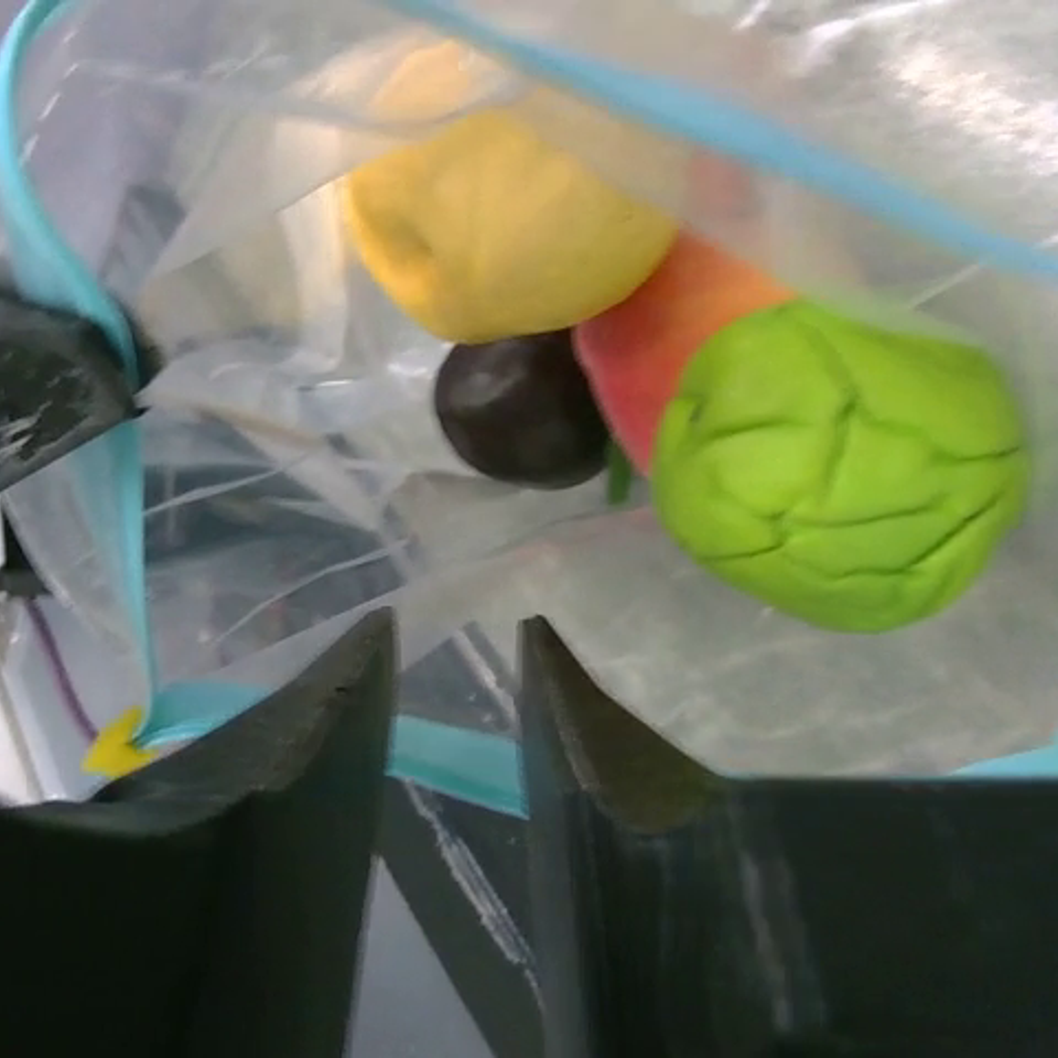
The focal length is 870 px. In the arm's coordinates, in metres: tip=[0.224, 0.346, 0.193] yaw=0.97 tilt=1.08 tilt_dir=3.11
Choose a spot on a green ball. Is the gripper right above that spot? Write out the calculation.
Green ball: pixel (843, 468)
Where the gripper would land: (871, 569)
Gap right in the picture ~ 0.038 m (measured parallel to the ground, though from here the point appears left of the landing spot)
Gap up in the picture ~ 0.028 m
Picture right, in the arm's axes = (cos(yaw), sin(yaw)) = (cos(0.97), sin(0.97)) = (0.565, 0.825)
Picture up, in the arm's axes = (-sin(yaw), cos(yaw)) = (-0.825, 0.565)
Move = gap right * picture right + gap up * picture up = 0.038 * (0.565, 0.825) + 0.028 * (-0.825, 0.565) = (-0.002, 0.047) m
Target = tip + move = (0.224, 0.346) + (-0.002, 0.047) = (0.222, 0.393) m
Length of the move = sqrt((-0.002)**2 + 0.047**2) = 0.047 m
Lined up (within 0.02 m)? 0.047 >= 0.02, so no
